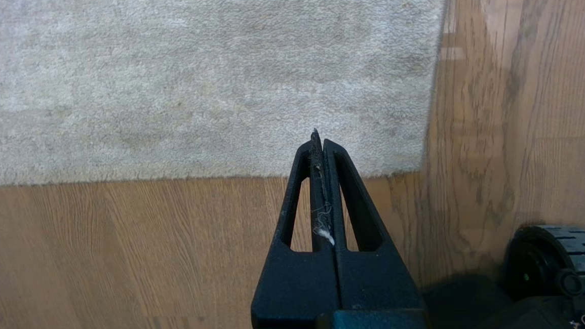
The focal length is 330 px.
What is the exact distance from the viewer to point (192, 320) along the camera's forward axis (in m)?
0.603

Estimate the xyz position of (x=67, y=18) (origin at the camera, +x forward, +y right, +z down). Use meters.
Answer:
(0.416, -0.286, -0.185)

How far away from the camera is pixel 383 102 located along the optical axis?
42.4 centimetres

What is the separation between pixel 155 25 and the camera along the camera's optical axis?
16.26 inches

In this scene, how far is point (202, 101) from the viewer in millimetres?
446

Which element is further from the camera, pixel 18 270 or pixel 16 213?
pixel 18 270

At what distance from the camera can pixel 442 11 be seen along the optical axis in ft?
1.285

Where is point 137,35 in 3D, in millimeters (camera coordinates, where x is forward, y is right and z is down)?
(419, -198, -164)

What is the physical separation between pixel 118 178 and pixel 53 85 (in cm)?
15.3

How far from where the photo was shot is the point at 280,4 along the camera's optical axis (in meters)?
0.398

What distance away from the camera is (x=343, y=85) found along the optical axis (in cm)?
42.2

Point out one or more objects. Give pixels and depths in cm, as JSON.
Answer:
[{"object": "black wheel", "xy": [556, 258], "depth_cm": 41.6}]

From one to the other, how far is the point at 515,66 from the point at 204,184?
0.455 m

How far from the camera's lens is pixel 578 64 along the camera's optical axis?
414mm

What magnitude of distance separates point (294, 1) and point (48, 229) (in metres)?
0.538

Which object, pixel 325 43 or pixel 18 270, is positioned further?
pixel 18 270

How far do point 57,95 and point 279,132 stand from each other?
1.024 feet
